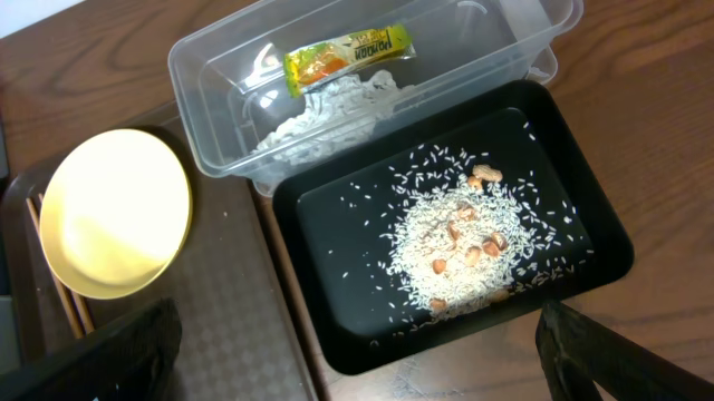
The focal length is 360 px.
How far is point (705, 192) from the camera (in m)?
0.321
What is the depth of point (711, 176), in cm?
32.2
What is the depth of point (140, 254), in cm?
39.9
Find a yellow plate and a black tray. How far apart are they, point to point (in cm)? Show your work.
Yellow plate: pixel (115, 217), depth ≈ 41.1 cm
Black tray: pixel (492, 123), depth ≈ 35.9 cm
Difference across the image ≈ 42.2 cm
Depth difference = 41.1 − 35.9 = 5.2 cm
Straight-line distance = √(difference across the image² + depth difference²) = √(42.2² + 5.2²) = 42.5 cm
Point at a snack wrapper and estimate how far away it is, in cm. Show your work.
Position in the image: (320, 61)
Edges: (286, 76), (409, 34)
Size in the image = √((409 − 286)² + (76 − 34)²) = 130 px
Actual size ≈ 13.4 cm
Distance = focal length × actual size ÷ size in the image = 360 × 13.4 ÷ 130 = 37.1 cm
